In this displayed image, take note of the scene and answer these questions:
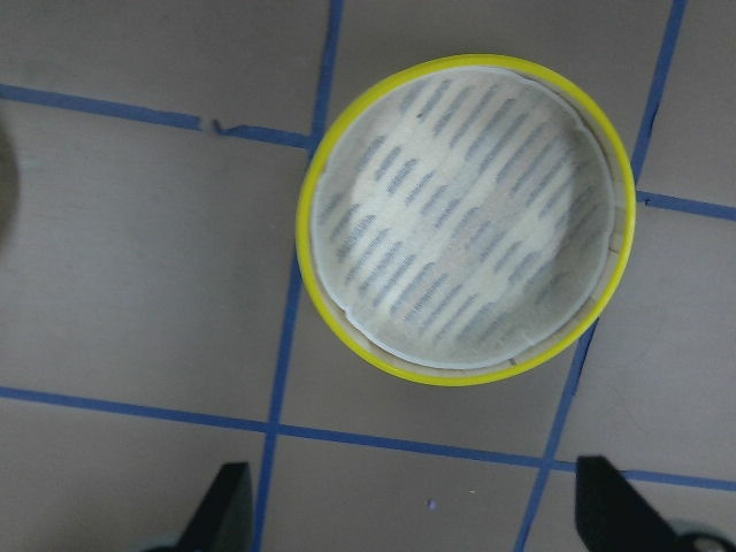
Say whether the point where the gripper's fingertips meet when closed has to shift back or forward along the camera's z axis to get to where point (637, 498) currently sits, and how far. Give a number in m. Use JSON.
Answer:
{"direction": "back", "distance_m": 0.040}

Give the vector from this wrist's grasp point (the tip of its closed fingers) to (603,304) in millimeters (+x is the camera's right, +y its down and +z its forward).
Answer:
(147, -38, 209)

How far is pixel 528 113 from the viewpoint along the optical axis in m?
0.382

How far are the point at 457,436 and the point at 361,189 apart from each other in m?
0.227

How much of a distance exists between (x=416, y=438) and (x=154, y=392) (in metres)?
0.223

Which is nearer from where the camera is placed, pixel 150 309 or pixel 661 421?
pixel 150 309

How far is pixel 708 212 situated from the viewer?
0.406 meters

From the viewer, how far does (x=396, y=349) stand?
0.408 m

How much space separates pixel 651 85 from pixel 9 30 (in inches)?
17.76

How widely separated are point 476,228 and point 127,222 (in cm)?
26.5

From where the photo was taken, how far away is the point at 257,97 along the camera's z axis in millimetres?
377

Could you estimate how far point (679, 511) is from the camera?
483mm

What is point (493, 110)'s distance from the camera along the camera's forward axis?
1.256 feet

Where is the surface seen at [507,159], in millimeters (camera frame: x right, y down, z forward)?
(98, -84, 393)

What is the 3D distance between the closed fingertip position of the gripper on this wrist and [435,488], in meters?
0.340

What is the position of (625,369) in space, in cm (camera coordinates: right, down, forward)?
(20.8, 8.1, 44.2)

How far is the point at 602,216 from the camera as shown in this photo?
38.1 cm

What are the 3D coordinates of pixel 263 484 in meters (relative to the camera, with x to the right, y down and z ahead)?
(-0.097, 0.186, 0.466)

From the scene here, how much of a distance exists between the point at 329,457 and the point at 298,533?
3.33 inches

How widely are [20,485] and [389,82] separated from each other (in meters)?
0.461

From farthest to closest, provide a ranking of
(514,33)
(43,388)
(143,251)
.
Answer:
(43,388)
(143,251)
(514,33)

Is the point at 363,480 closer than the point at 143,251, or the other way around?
the point at 143,251

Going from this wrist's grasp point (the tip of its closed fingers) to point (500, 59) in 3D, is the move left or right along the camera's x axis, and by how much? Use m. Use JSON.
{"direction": "right", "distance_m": 0.070}

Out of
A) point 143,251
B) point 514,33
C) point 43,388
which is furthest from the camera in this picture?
point 43,388

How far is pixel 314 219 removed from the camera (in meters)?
0.355

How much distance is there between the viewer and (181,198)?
39.6 centimetres
